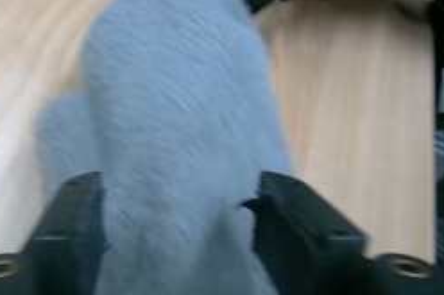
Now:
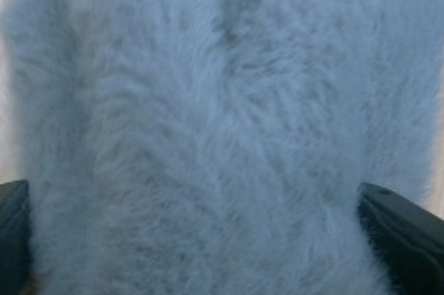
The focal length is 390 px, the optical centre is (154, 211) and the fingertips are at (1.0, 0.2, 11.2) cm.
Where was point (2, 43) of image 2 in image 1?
[40, 144]
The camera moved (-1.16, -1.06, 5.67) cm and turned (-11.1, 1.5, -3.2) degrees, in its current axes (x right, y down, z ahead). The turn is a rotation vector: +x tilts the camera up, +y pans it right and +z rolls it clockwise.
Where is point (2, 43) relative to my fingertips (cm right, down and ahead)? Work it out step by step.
Match in image 1: (40, 144)
Lens distortion: small
Corrected for the turn = (40, 144) rotated by (11.1, -1.5, 3.2) degrees = (28, 54)
Disparity in x = 28 - 2 = 26 px
Pixels from centre = 28 - 154 = -126 px
Depth = (focal length * move right - pixels from centre * move ahead) / disparity = (390 * (-1.16) - (-126) * 5.67) / 26 = (-452.4 - (-714.42)) / 26 = 262.02 / 26 = 10.1 cm
Right of the camera = (x - centre x) * depth / focal length = (2 - 154) * 10.1 / 390 = -3.9 cm
Down from the camera = (y - centre y) * depth / focal length = (43 - 211) * 10.1 / 390 = -4.4 cm
Offset = (right, down, depth) - fingertips = (-3.9, -4.4, 10.1) - (1.0, 0.2, 11.2) = (-4.9, -4.6, -1.1) cm
Between the fingers? no
